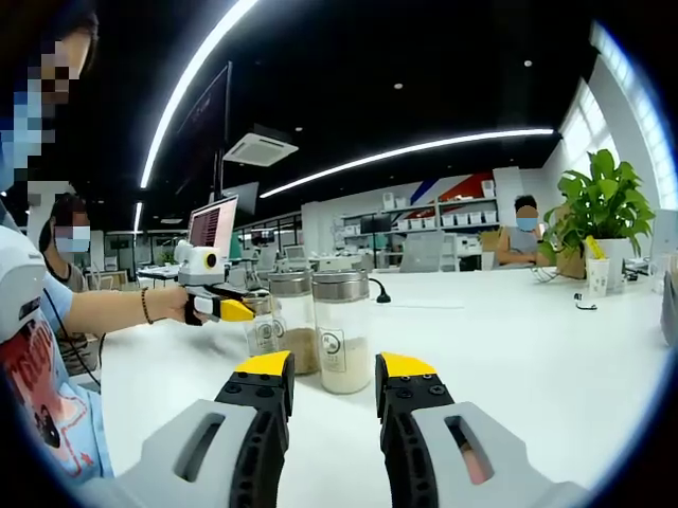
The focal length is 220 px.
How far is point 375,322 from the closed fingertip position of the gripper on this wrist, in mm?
298

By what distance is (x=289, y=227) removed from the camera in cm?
537.1

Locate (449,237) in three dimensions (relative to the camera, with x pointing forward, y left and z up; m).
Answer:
(2.278, -1.255, 0.174)

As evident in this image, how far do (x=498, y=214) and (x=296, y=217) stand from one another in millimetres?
4761

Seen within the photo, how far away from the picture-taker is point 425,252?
1.862 meters

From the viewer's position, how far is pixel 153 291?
28.6cm

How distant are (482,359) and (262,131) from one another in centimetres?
320.1

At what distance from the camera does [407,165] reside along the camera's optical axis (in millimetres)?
4605

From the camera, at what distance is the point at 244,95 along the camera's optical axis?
6.387ft

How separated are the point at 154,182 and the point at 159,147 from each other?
53.71 inches

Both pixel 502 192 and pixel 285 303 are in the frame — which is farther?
pixel 502 192

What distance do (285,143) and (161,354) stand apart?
3.285 metres

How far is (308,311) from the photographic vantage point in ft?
0.763

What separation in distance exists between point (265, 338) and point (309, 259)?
3744mm

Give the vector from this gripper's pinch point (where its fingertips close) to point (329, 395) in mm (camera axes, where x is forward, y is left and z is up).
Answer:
(60, 19, -85)

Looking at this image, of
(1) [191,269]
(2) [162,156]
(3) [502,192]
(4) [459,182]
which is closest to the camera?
(1) [191,269]

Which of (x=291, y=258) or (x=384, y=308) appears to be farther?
(x=291, y=258)

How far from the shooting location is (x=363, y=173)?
4.920m

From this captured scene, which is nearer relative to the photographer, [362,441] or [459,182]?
[362,441]

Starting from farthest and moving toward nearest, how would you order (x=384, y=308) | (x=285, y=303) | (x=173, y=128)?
(x=173, y=128) > (x=384, y=308) > (x=285, y=303)

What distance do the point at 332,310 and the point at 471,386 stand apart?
162 mm

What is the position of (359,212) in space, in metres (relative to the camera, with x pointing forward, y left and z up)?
(5.453, -0.547, 1.013)

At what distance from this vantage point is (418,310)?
451mm

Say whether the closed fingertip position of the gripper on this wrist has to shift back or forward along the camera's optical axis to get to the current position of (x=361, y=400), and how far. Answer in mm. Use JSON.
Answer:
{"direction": "forward", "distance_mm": 48}

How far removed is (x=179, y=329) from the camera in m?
0.365

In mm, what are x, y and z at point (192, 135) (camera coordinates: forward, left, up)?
(693, 607, 490)

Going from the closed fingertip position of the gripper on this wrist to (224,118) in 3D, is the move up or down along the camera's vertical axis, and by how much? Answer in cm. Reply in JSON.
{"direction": "up", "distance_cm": 49.2}
